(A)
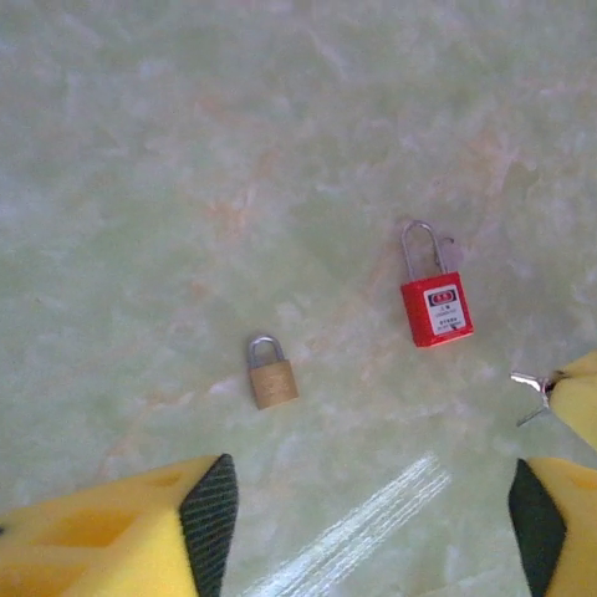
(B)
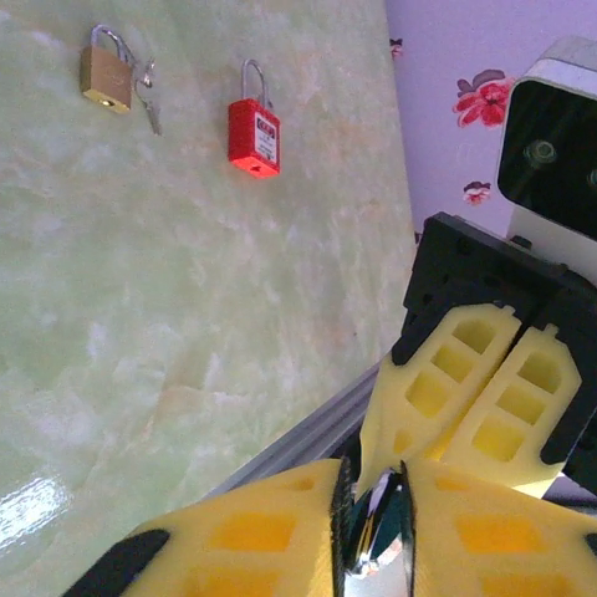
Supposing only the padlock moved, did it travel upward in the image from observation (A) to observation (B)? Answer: yes
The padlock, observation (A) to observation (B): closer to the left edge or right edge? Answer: left edge
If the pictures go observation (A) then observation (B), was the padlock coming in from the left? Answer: no
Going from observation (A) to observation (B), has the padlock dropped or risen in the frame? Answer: risen
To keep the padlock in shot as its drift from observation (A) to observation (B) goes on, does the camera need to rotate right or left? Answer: left
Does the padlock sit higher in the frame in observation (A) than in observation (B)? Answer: no
